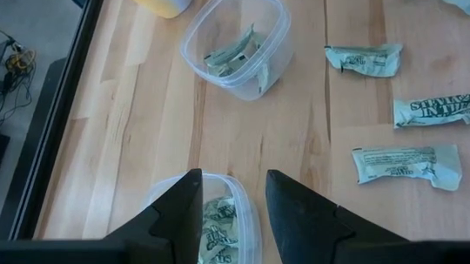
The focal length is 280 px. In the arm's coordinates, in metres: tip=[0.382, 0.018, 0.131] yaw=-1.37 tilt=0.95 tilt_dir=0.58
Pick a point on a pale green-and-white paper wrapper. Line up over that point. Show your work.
Pale green-and-white paper wrapper: pixel (374, 61)
Where the gripper would land: (302, 230)
Error right in the picture ≈ 0.076 m
Error up in the picture ≈ 0.112 m
Picture right, in the arm's axes = (cos(yaw), sin(yaw)) = (cos(-1.37), sin(-1.37)) = (0.199, -0.980)
Picture up, in the arm's axes = (-sin(yaw), cos(yaw)) = (0.980, 0.199)
Move = error right × picture right + error up × picture up = 0.076 × (0.199, -0.980) + 0.112 × (0.980, 0.199) = (0.125, -0.052) m
Target = tip + move = (0.382, 0.018) + (0.125, -0.052) = (0.507, -0.034) m
Length of the move = √(0.125² + (-0.052)²) = 0.135 m
Already lined up (within 0.02 m)? 0.135 ≥ 0.02, so no
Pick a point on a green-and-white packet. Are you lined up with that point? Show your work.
Green-and-white packet: pixel (430, 164)
Where the gripper would land: (302, 230)
Error right in the picture ≈ 0.086 m
Error up in the picture ≈ 0.030 m
Picture right, in the arm's axes = (cos(yaw), sin(yaw)) = (cos(-1.37), sin(-1.37)) = (0.199, -0.980)
Picture up, in the arm's axes = (-sin(yaw), cos(yaw)) = (0.980, 0.199)
Move = error right × picture right + error up × picture up = 0.086 × (0.199, -0.980) + 0.030 × (0.980, 0.199) = (0.047, -0.078) m
Target = tip + move = (0.382, 0.018) + (0.047, -0.078) = (0.429, -0.060) m
Length of the move = √(0.047² + (-0.078)²) = 0.091 m
Lined up (within 0.02 m)? 0.091 ≥ 0.02, so no
